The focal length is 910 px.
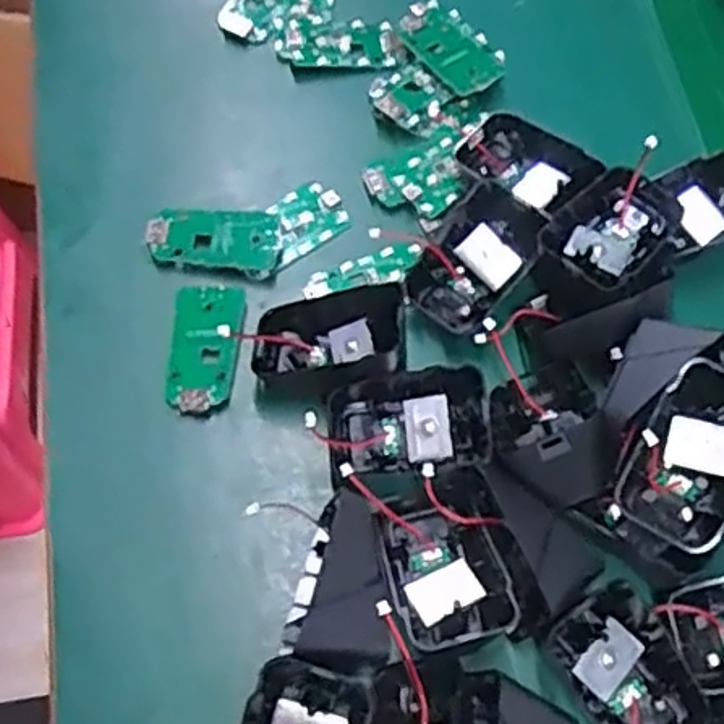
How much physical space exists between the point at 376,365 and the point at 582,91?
224 mm

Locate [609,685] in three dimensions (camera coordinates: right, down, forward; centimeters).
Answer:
(9.8, 12.9, 35.2)

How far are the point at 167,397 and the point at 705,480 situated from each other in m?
0.235

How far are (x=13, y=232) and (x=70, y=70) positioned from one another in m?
0.667

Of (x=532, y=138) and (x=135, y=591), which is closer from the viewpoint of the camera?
(x=135, y=591)

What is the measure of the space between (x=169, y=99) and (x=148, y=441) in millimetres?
195

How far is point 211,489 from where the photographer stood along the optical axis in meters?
0.397

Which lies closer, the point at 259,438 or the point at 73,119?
the point at 259,438

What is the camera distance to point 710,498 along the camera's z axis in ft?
1.192

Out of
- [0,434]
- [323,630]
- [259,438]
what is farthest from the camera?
[0,434]

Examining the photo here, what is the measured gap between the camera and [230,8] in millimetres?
520

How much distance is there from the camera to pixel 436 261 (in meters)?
0.436

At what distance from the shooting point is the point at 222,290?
0.438 meters

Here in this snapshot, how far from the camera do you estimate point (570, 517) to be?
14.62 inches

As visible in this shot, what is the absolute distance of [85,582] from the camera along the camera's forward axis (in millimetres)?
378

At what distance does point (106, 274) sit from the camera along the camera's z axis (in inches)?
17.39

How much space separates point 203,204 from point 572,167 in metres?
0.186

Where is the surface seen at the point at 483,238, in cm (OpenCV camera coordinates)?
(5.8, -5.9, 43.6)

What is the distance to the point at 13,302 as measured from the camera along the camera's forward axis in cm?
116.2

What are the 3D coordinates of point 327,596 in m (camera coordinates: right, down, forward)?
(-0.013, 0.088, 0.339)

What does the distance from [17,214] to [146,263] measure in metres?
0.738

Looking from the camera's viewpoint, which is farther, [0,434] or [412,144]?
[0,434]

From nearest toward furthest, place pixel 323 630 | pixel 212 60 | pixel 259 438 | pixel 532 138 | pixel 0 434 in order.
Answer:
1. pixel 323 630
2. pixel 259 438
3. pixel 532 138
4. pixel 212 60
5. pixel 0 434
